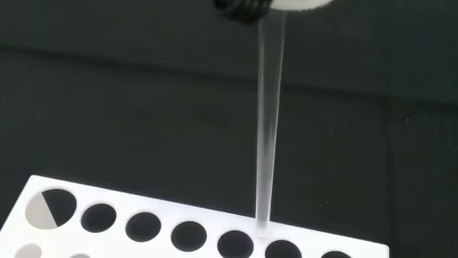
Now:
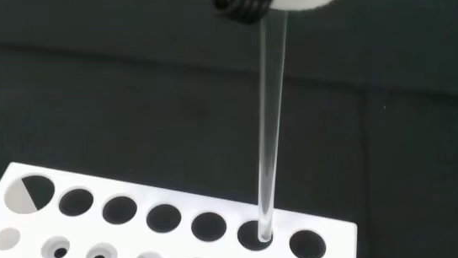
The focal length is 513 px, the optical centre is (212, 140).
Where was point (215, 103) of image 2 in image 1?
[234, 112]
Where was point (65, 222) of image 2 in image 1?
[87, 238]
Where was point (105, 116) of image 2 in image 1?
[123, 125]
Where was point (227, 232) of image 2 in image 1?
[255, 252]
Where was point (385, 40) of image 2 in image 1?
[407, 50]
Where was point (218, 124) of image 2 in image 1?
[237, 134]
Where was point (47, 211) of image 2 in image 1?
[69, 226]
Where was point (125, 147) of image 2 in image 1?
[143, 157]
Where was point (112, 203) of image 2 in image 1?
[135, 219]
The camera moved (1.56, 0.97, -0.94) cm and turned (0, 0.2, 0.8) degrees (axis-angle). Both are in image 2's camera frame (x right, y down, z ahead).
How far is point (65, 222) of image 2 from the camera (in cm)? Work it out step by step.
Same point in image 1: (87, 238)
Lens distortion: small
With the camera's turn undone = (87, 238) rotated by (0, -0.2, -0.8) degrees = (86, 240)
Shift in x = 86 - 65 = 21 px
Pixels from centre = 86 - 212 = -126 px
Depth = (focal length * move right - pixels from centre * move ahead) / shift = (513 * 1.56 - (-126) * (-0.94)) / 21 = (800.28 - 118.44) / 21 = 681.84 / 21 = 32.5 cm
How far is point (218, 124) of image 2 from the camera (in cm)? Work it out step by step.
Same point in image 1: (237, 134)
Lens distortion: small
With the camera's turn undone = (237, 134) rotated by (0, -0.2, -0.8) degrees = (235, 134)
Shift in x = 235 - 218 = 17 px
Pixels from centre = 235 - 212 = 23 px
Depth = (focal length * move right - pixels from centre * move ahead) / shift = (513 * 1.56 - 23 * (-0.94)) / 17 = (800.28 - (-21.62)) / 17 = 821.9 / 17 = 48.3 cm
